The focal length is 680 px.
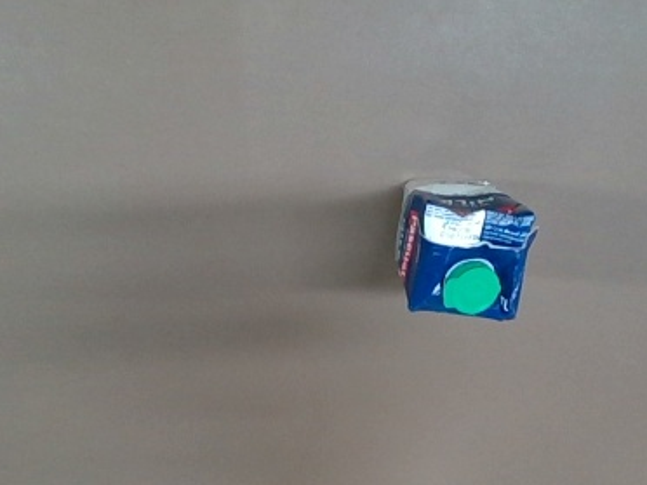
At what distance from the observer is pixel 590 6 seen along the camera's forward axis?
539mm

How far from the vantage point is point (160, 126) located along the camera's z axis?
1.930 ft

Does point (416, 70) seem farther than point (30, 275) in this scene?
No

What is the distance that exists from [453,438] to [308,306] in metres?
0.190

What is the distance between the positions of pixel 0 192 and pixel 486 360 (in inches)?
18.03

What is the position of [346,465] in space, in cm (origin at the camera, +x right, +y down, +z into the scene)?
(2.3, 21.8, 64.2)

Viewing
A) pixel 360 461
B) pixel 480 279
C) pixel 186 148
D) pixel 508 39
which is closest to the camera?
pixel 480 279

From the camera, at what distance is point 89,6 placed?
22.55 inches

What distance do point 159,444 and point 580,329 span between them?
1.365 ft

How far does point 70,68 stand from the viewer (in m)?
0.585

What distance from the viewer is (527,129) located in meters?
0.563

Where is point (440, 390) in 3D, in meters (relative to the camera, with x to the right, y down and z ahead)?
(0.110, 0.139, 0.618)

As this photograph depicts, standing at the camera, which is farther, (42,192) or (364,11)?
(42,192)

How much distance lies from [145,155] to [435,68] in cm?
25.5

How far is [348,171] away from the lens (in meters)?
0.583

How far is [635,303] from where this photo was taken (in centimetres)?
58.5

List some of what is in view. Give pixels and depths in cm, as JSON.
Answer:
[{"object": "milk", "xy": [466, 252], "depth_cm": 38.6}]

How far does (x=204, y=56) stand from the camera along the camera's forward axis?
0.573 meters
